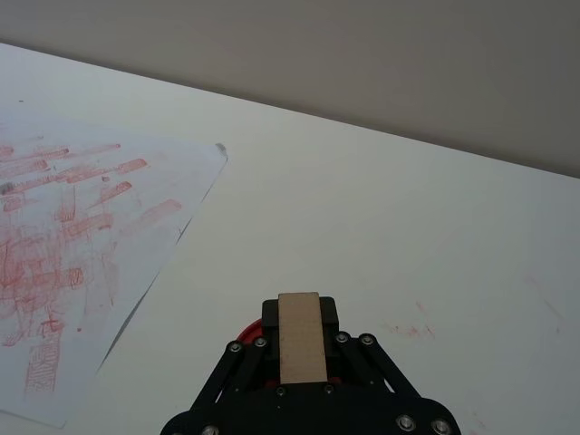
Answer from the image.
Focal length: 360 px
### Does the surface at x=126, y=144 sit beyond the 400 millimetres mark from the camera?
no

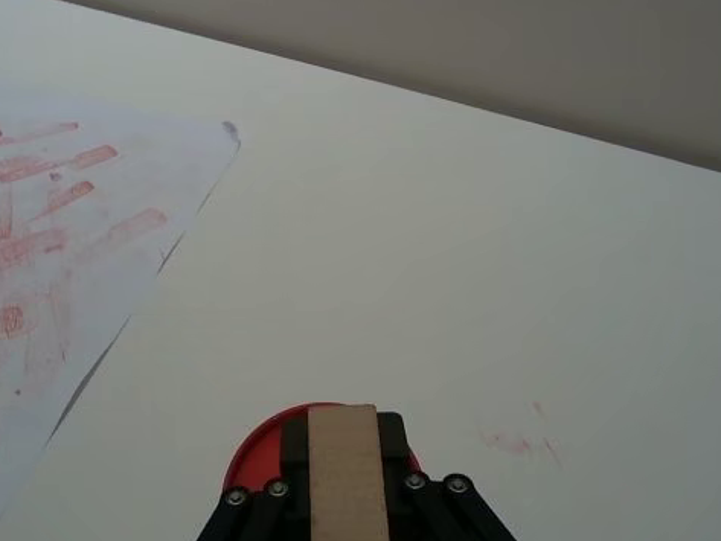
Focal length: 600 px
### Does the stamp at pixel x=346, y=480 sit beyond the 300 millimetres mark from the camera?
no

